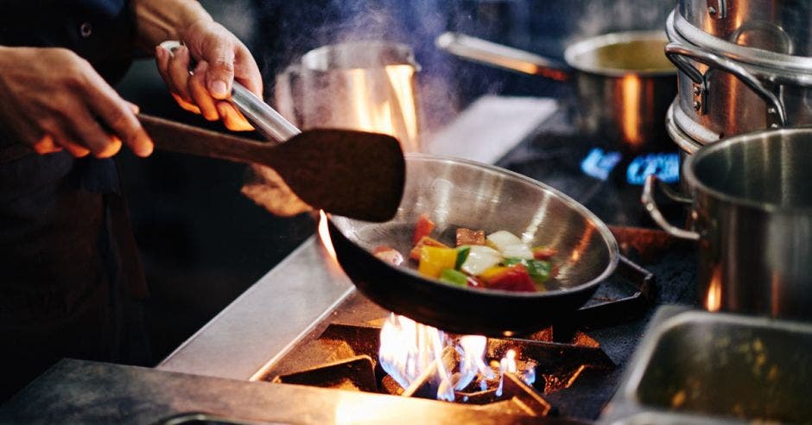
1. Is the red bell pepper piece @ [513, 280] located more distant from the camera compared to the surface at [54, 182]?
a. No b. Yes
a.
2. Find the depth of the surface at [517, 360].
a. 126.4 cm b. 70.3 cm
a.
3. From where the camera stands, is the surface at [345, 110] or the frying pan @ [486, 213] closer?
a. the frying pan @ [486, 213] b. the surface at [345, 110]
a.
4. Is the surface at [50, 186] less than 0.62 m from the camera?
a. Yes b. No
b.
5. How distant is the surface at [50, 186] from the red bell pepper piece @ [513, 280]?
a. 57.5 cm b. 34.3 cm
a.
